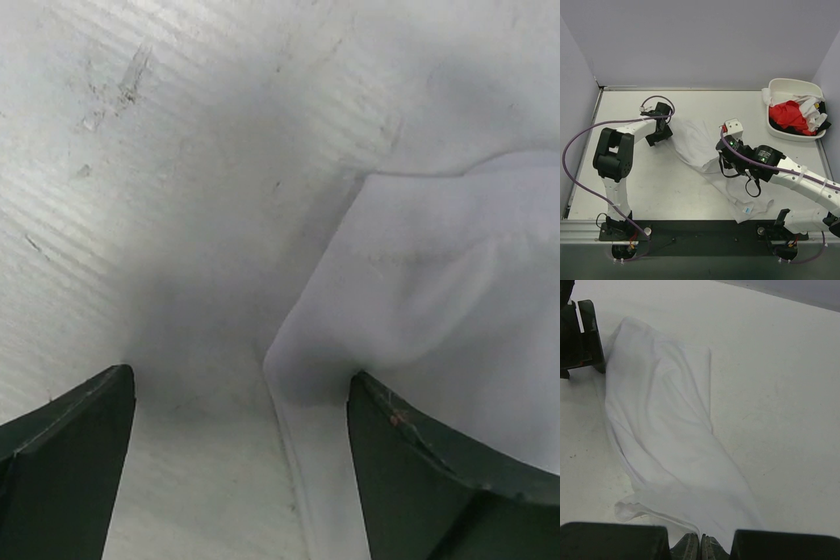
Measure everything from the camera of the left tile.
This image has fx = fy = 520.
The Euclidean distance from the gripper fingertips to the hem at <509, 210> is 0.086 metres.
